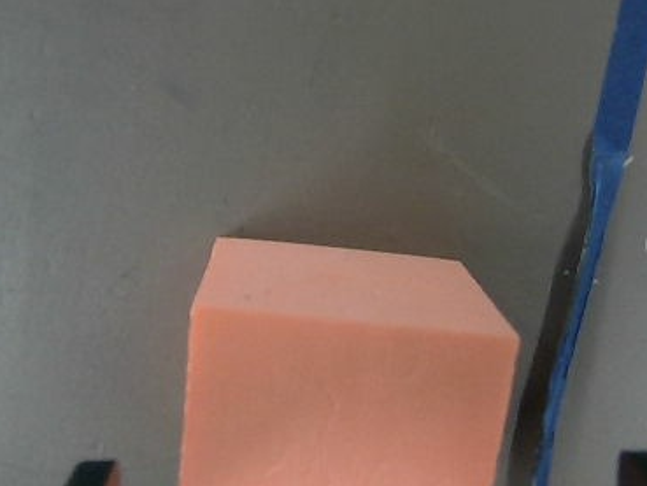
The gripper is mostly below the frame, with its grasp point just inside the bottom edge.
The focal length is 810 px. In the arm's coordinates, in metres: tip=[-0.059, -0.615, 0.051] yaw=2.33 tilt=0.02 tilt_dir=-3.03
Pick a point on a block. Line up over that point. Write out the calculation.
Block: pixel (344, 444)
Going straight down, the gripper lands at: (363, 475)
Error right in the image ≈ -0.005 m
Error up in the image ≈ 0.010 m
Image right, in the arm's axes = (cos(yaw), sin(yaw)) = (cos(2.33), sin(2.33)) = (-0.688, 0.725)
Image up, in the arm's axes = (-sin(yaw), cos(yaw)) = (-0.725, -0.688)
Move = error right * image right + error up * image up = -0.005 * (-0.688, 0.725) + 0.010 * (-0.725, -0.688) = (-0.004, -0.011) m
Target = tip + move = (-0.059, -0.615) + (-0.004, -0.011) = (-0.063, -0.626) m
Length of the move = sqrt((-0.004)^2 + (-0.011)^2) = 0.012 m
Lined up already (within 0.02 m)? 0.012 < 0.02, so yes
